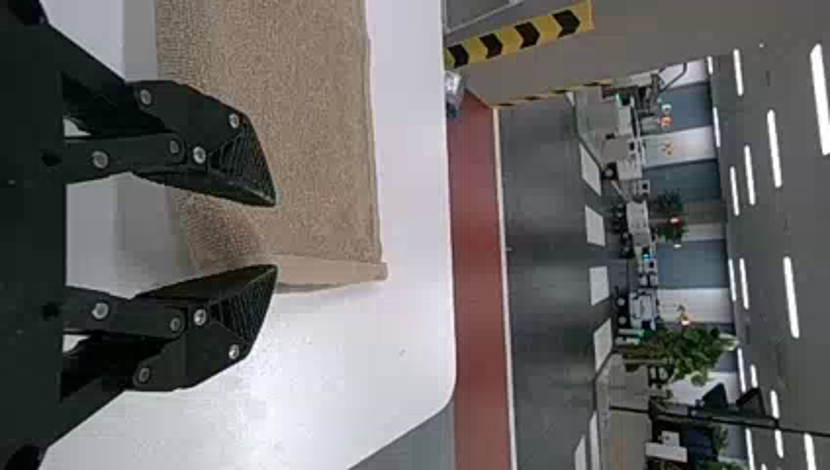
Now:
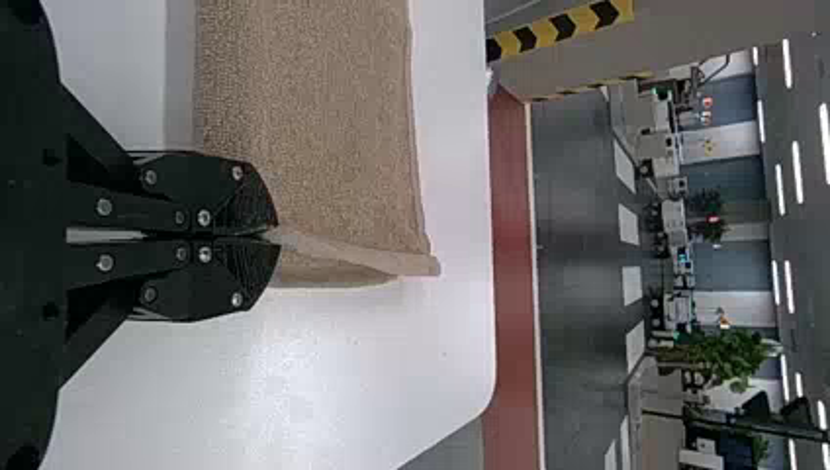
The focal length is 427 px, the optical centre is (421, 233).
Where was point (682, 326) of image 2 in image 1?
[646, 323]
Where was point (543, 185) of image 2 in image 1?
[511, 188]
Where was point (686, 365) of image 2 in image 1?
[650, 361]
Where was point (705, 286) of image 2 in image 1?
[667, 285]
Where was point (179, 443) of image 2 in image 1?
[132, 444]
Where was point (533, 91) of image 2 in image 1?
[501, 95]
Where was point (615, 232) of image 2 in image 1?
[582, 233]
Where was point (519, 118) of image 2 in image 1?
[487, 122]
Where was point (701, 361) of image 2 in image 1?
[665, 357]
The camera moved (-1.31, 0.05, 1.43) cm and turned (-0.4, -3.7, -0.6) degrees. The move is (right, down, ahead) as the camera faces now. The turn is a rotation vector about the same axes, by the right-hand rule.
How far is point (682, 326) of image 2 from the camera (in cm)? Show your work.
In image 1: (646, 323)
Lens distortion: small
Corrected for the turn = (646, 323) rotated by (0.4, 3.7, 0.6) degrees = (681, 326)
Parallax in x = 681 - 682 = -1 px, too small to triangulate
Estimated depth: about 851.8 cm
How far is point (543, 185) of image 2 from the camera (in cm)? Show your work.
In image 1: (511, 188)
Lens distortion: small
Corrected for the turn = (511, 188) rotated by (0.4, 3.7, 0.6) degrees = (541, 185)
Parallax in x = 541 - 543 = -2 px, too small to triangulate
Estimated depth: about 340.8 cm
